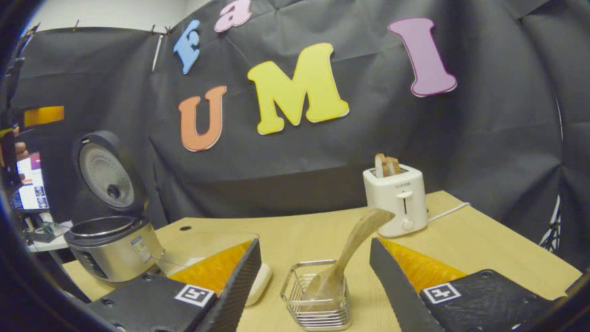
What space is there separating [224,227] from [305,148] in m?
0.464

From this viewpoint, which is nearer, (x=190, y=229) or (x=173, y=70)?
(x=190, y=229)

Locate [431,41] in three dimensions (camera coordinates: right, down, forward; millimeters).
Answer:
(414, -435, 489)

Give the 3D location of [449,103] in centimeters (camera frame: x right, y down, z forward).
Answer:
(45.5, -20.9, 52.2)

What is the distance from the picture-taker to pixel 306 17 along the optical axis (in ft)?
2.243

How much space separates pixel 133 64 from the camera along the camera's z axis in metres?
0.991

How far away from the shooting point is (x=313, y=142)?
0.721 metres

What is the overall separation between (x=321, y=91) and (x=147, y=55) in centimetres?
127.6

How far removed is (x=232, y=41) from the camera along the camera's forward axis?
0.856 metres

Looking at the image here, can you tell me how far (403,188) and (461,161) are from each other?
314mm

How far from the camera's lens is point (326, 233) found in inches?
23.38

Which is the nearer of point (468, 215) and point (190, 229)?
point (468, 215)

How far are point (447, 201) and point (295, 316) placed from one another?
0.574 metres

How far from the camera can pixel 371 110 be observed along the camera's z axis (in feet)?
2.012

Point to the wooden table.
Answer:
(490, 249)

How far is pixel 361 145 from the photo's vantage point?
2.155 feet

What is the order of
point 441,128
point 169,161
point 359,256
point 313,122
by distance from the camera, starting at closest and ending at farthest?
point 359,256, point 441,128, point 313,122, point 169,161

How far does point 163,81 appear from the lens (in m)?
1.074
